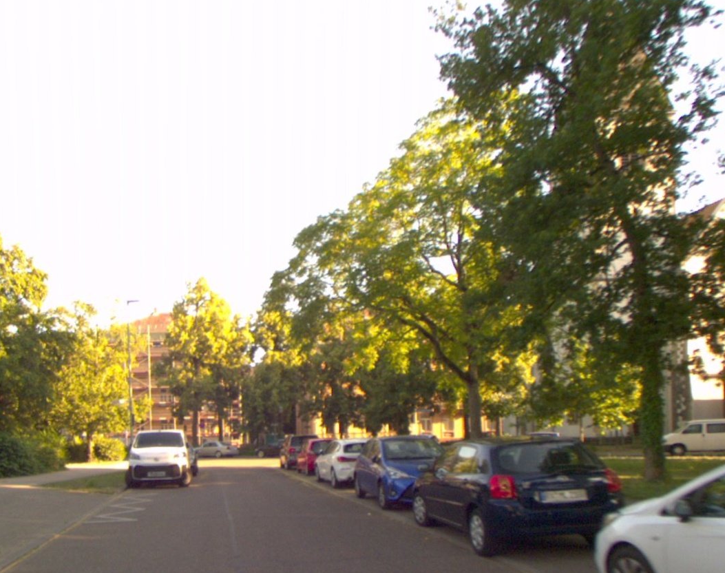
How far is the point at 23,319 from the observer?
28.3m

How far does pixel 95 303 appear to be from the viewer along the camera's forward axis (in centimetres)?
3902

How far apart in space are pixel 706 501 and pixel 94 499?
14641 millimetres

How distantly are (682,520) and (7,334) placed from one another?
34.6 meters

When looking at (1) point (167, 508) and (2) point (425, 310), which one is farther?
(2) point (425, 310)

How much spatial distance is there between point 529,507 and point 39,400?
93.1 feet

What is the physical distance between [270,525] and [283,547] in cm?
221

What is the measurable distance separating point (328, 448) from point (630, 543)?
1504 cm

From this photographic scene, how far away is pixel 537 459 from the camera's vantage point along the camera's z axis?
9049 millimetres

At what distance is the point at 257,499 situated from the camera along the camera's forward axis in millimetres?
14858

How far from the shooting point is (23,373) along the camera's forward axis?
24673mm

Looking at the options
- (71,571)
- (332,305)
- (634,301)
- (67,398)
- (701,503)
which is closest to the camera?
(701,503)

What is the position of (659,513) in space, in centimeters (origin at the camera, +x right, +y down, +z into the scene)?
(225, 177, 516)

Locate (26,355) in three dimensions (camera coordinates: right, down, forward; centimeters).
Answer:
(-1614, 287, 2783)

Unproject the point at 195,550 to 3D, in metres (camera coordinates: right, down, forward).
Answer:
(-2.37, 3.68, 8.17)

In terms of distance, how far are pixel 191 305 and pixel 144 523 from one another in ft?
166

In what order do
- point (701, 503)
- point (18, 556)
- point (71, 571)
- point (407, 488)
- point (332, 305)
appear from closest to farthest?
point (701, 503) → point (71, 571) → point (18, 556) → point (407, 488) → point (332, 305)

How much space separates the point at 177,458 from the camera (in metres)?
18.3

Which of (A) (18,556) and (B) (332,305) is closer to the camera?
(A) (18,556)

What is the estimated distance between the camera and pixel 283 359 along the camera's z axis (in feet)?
205

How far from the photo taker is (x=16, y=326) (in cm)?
2778

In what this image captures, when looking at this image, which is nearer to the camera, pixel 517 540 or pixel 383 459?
pixel 517 540

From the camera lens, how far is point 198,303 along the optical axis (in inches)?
2388
